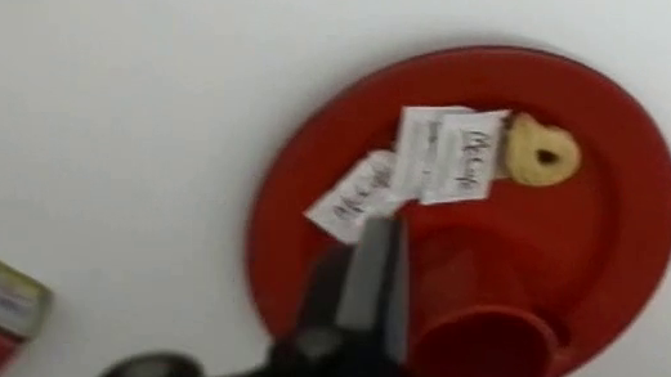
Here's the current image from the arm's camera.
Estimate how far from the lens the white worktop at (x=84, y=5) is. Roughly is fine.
Approximately 0.51 m.
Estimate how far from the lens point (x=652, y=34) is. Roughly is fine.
Approximately 0.52 m.
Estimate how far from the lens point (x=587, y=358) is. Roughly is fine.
Approximately 0.61 m.
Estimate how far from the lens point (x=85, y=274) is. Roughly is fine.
Approximately 0.58 m.
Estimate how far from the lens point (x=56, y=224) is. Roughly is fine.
Approximately 0.57 m.
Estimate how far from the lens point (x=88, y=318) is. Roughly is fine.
Approximately 0.60 m.
